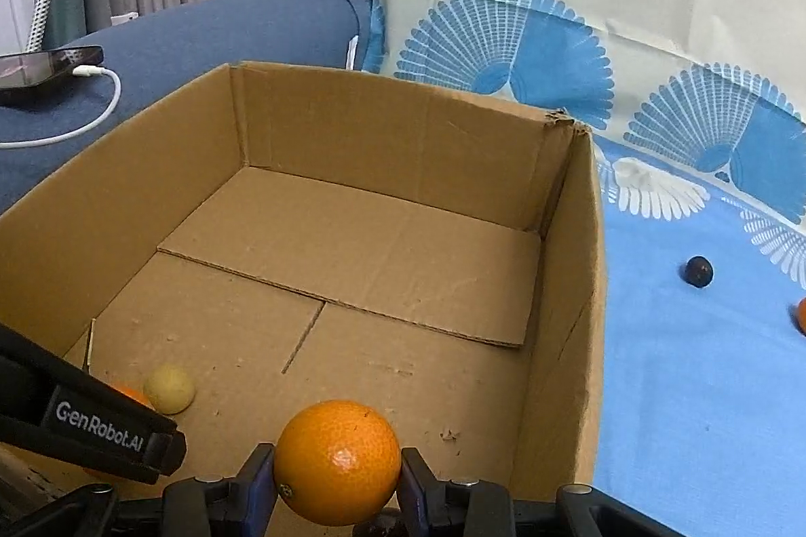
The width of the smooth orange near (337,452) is 33 mm.
